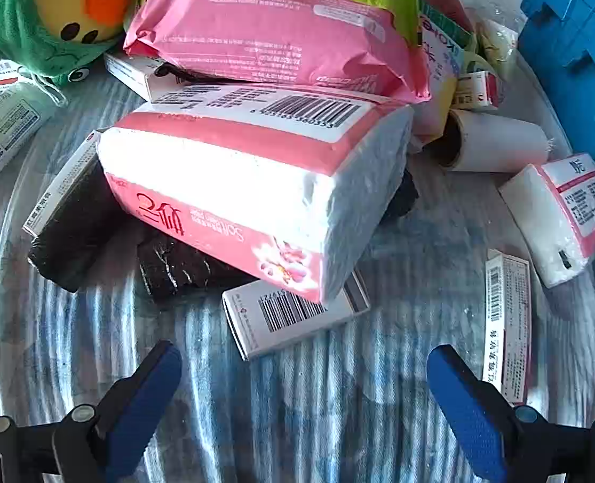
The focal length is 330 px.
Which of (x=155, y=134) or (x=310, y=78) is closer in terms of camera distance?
(x=155, y=134)

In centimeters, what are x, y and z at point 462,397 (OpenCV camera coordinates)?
(5.0, 4.6, 8.1)

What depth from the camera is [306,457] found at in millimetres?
139

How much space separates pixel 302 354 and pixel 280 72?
0.14 meters

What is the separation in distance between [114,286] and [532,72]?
523 millimetres

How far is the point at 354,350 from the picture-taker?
165 mm

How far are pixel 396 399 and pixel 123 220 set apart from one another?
0.581ft

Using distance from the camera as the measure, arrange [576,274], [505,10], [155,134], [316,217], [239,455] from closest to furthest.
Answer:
1. [316,217]
2. [155,134]
3. [239,455]
4. [576,274]
5. [505,10]

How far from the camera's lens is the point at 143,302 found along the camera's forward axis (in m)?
0.15

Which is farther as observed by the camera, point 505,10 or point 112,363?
point 505,10

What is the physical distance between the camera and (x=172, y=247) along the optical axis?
140 millimetres

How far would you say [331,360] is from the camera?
161 millimetres

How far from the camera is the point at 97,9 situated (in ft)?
0.43

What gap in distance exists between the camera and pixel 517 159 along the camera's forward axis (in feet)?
0.66

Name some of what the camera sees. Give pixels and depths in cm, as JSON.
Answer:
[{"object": "pink tissue pack", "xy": [249, 193], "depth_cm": 9.5}, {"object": "striped cloth", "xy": [302, 481], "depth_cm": 13.3}, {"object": "barcoded box", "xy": [292, 316], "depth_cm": 13.7}]

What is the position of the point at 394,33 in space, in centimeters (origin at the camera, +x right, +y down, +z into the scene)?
(4.7, -10.3, 13.3)

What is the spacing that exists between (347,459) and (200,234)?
0.13 metres

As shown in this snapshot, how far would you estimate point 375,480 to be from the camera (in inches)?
5.43
